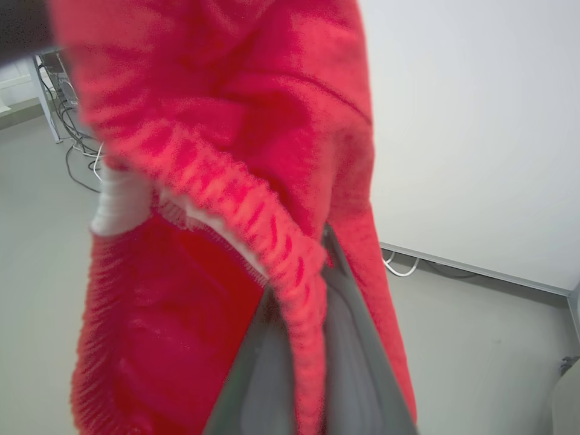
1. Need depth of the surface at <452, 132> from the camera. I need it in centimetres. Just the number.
51.1
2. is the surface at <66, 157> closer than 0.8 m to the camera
no
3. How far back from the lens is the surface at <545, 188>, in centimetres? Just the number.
48.2
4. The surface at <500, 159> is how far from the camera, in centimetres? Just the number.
49.5
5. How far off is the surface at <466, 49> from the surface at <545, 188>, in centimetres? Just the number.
28.3
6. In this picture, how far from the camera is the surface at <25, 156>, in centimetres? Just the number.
162.0
